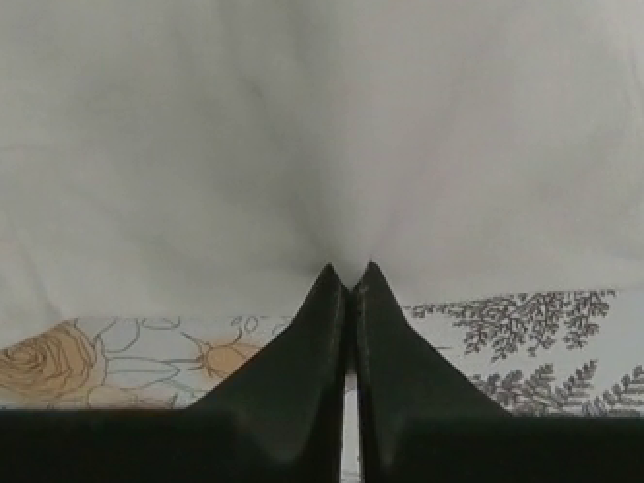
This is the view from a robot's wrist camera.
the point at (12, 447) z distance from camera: 1.3 inches.
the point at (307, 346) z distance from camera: 3.9 inches.
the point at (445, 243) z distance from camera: 6.7 inches.
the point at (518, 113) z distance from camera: 6.0 inches.
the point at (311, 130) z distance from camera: 6.1 inches.
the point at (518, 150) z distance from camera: 6.1 inches.
